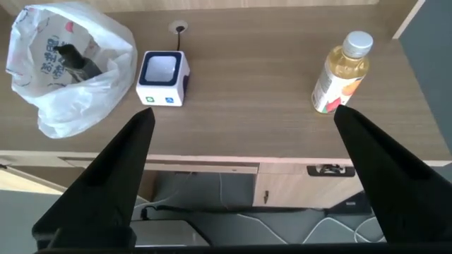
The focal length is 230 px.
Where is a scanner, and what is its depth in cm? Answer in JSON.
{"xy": [162, 77], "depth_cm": 50.1}
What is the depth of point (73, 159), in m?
0.580
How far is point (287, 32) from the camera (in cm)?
63.5
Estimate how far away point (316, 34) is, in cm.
62.5
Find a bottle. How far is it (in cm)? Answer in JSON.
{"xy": [339, 74], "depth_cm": 39.2}
